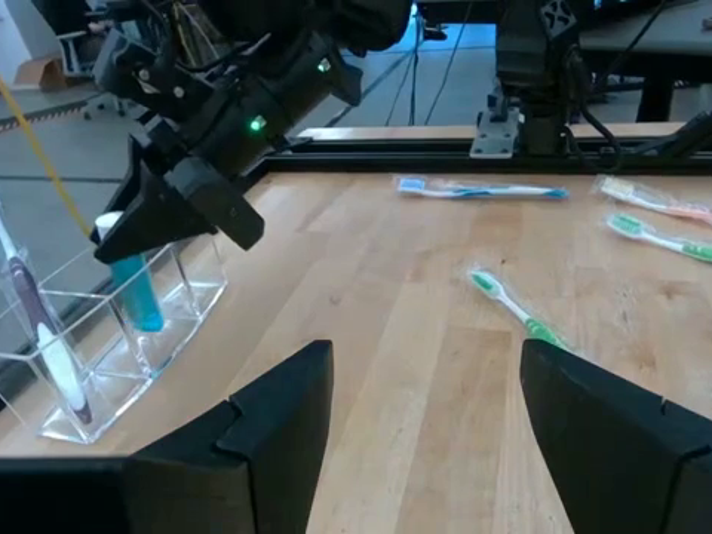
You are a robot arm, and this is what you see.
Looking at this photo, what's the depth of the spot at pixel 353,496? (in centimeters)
Somewhere near 25.7cm.

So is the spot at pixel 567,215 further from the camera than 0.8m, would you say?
no

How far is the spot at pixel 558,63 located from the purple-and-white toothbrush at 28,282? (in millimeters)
Looks like 510mm.

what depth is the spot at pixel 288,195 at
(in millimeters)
601mm, roughly.

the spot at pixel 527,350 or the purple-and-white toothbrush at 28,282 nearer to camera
The spot at pixel 527,350, it seems.

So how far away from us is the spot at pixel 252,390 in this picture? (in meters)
0.079m from the camera.

